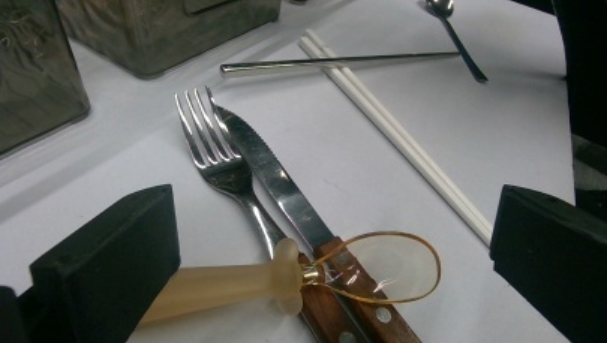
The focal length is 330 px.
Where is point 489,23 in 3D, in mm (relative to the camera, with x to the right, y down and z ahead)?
(225, -180, 391)

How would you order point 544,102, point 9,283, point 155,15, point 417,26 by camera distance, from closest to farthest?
point 9,283
point 155,15
point 544,102
point 417,26

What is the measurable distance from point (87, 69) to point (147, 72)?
0.037 metres

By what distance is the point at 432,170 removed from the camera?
191 mm

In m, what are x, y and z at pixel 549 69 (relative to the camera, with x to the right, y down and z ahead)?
(0.253, -0.105, 0.332)

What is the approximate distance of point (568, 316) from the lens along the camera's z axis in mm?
66

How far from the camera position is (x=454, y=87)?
27.1 cm

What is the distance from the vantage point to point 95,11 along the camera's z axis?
0.612 feet

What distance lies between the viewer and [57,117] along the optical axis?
161 mm

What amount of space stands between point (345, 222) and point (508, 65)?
0.913 feet

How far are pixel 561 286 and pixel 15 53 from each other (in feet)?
0.645

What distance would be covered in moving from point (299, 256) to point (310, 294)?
0.64 inches

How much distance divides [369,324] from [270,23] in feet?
0.845

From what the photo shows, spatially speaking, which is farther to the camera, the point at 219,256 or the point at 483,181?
the point at 483,181

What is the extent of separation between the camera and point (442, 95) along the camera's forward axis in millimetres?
258

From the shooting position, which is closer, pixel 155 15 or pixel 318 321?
pixel 318 321

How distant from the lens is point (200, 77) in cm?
21.6

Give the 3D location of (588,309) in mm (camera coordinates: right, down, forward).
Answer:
(55, 27, 62)

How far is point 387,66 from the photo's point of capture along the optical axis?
0.897 ft

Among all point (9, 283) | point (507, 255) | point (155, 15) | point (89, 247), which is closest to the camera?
point (89, 247)

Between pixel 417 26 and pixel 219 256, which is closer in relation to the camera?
pixel 219 256

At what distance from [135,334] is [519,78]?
0.356 m

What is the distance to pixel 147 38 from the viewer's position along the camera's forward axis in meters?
0.187
